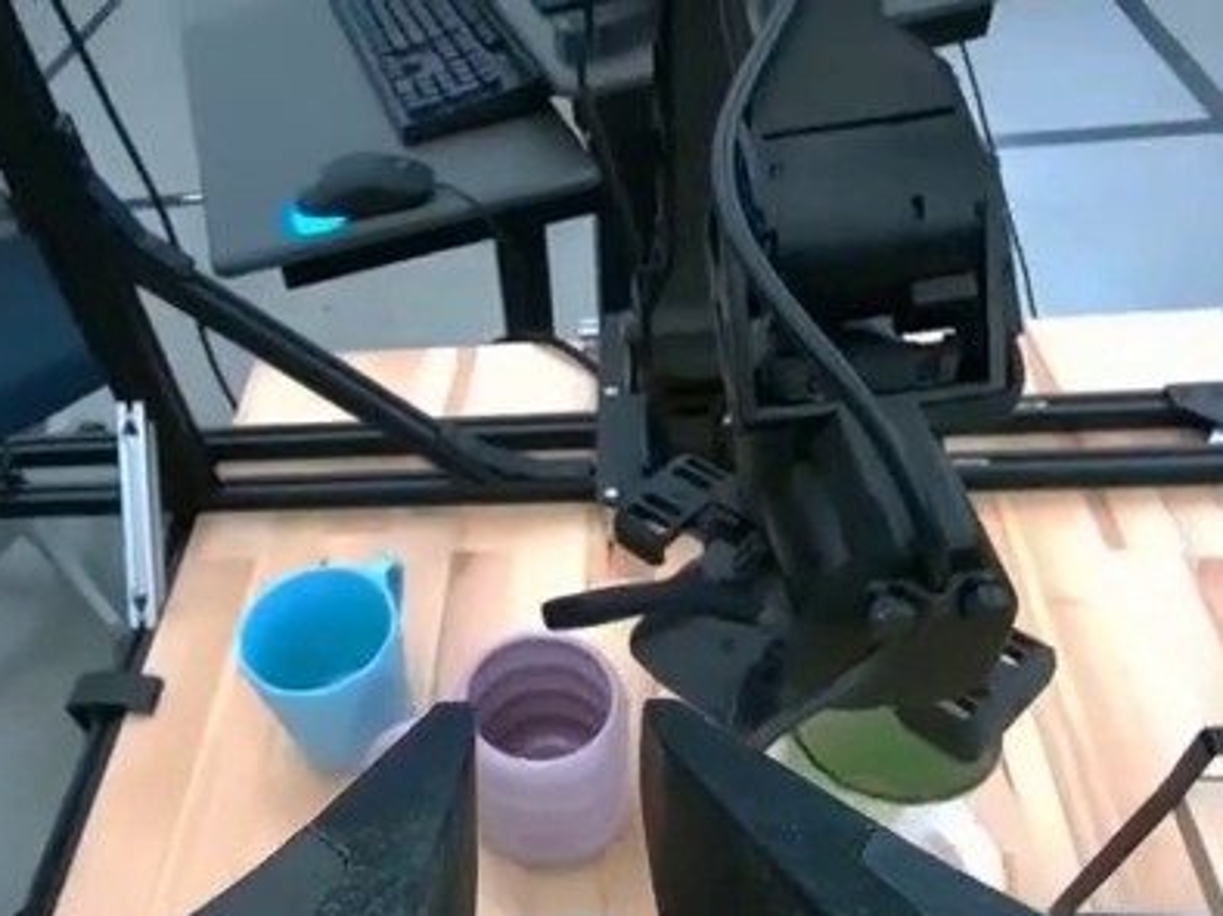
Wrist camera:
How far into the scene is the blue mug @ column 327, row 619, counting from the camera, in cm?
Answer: 58 cm
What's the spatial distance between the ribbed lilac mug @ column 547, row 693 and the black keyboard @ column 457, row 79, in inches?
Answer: 28 in
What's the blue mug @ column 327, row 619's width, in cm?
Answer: 9 cm
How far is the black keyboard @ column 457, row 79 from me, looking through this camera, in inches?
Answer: 39 in
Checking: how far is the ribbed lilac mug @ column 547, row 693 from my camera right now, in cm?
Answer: 52 cm
